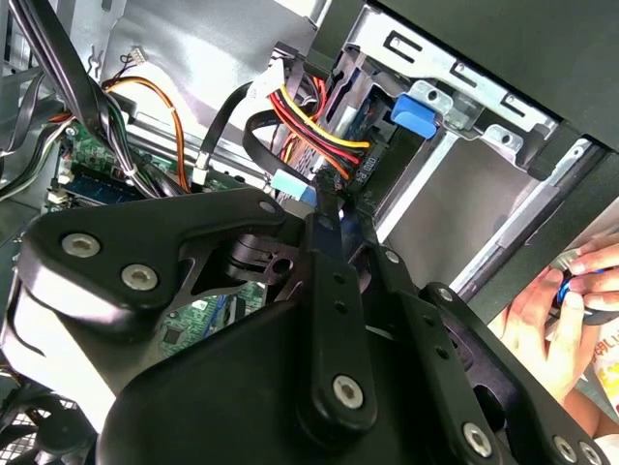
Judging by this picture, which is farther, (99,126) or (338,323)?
(99,126)

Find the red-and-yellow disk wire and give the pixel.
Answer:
(314,125)

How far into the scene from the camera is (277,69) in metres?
0.157

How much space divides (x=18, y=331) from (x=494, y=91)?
0.145 meters

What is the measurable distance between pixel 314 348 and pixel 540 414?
0.054 meters

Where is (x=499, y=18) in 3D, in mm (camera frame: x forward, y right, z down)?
(113, 57, -63)

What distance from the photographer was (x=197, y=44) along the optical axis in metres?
0.266

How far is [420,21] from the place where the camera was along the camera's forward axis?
4.41 inches

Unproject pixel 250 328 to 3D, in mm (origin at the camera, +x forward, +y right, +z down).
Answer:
(76, -11, 20)

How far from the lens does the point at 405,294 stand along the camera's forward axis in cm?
10.0

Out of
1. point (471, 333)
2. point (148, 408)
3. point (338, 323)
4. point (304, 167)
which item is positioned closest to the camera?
point (148, 408)

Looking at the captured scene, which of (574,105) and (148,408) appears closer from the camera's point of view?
(148,408)

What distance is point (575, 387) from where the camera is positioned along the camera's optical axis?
1.713ft

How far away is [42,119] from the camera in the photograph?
232 millimetres

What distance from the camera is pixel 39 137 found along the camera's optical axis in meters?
0.275

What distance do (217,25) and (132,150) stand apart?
0.106m

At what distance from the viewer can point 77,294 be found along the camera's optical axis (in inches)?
2.49
